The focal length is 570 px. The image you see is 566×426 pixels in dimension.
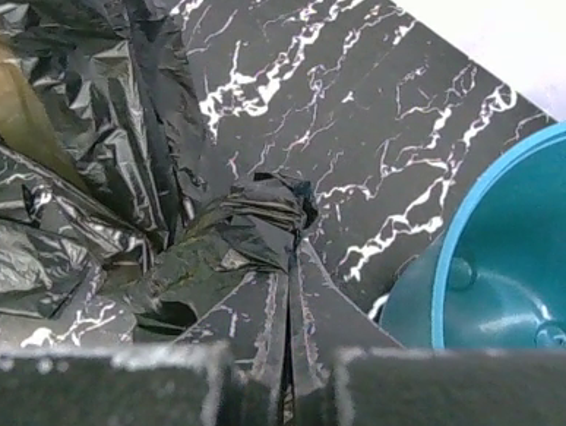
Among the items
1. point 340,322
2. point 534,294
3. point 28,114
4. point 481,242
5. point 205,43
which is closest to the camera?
point 340,322

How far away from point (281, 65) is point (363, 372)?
605 mm

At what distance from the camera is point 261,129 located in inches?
23.38

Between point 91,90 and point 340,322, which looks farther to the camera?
point 91,90

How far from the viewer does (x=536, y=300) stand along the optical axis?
558 mm

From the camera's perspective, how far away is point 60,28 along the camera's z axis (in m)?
0.189

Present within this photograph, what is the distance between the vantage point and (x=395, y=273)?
561 millimetres

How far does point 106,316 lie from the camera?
21.22 inches

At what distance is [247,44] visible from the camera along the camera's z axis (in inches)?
24.38

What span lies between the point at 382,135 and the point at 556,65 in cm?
18.5

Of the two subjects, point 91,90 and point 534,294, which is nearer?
point 91,90

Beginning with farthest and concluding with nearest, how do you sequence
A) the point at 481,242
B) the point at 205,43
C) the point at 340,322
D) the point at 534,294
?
the point at 205,43 > the point at 534,294 > the point at 481,242 > the point at 340,322

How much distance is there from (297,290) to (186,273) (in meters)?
0.050

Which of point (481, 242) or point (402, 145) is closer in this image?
point (481, 242)

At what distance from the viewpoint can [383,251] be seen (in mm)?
567

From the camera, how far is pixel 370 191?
58.2 cm

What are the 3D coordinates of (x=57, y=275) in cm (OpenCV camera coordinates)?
(-20.9, 5.8, 54.0)

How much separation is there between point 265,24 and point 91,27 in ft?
1.507

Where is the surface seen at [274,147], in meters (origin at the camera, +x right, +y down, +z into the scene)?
(-0.009, -0.068, 0.590)

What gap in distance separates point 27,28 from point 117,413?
0.180 metres

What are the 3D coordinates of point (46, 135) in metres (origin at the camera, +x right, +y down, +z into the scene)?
(-0.079, -0.026, 0.191)

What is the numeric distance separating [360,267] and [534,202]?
18.9 centimetres

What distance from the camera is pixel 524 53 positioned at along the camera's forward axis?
569 mm
